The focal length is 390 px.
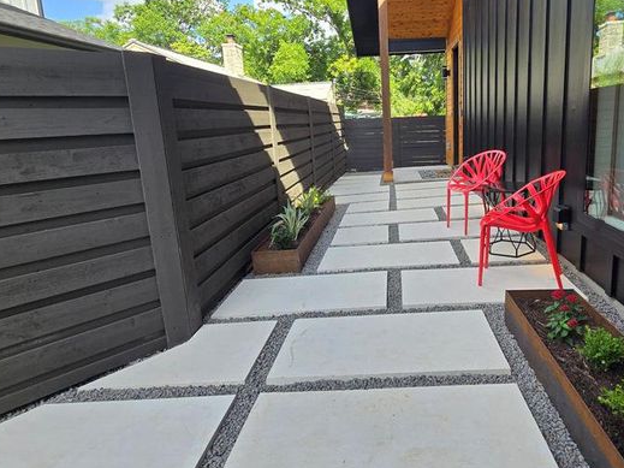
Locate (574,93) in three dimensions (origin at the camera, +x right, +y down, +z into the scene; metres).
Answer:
(1.62, -0.87, 2.09)

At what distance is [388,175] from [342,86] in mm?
16495

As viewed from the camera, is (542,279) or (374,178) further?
(374,178)

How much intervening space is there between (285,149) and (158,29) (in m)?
29.5

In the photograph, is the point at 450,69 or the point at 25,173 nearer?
the point at 25,173

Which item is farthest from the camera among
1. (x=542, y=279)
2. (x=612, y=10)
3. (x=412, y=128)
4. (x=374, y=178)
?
(x=412, y=128)

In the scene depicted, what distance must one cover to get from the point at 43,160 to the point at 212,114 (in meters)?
0.99

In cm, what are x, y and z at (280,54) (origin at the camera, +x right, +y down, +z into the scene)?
(-144, -943, 1991)

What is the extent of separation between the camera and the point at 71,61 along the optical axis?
1737 mm

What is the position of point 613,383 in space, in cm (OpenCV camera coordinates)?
(107, 52, 127)

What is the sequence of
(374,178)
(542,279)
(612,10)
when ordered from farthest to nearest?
(374,178)
(542,279)
(612,10)

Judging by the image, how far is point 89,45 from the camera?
9.55 ft

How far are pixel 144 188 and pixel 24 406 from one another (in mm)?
995

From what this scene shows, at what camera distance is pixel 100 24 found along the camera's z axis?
108ft

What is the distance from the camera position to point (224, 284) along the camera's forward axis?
272 cm

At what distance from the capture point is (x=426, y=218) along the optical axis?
413 centimetres

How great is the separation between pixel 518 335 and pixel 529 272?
91 cm

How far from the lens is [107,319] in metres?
2.02

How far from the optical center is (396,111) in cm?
1830

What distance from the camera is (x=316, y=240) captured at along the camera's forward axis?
3706 mm

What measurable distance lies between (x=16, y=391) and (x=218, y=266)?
3.46 ft

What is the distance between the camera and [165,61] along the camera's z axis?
198 cm
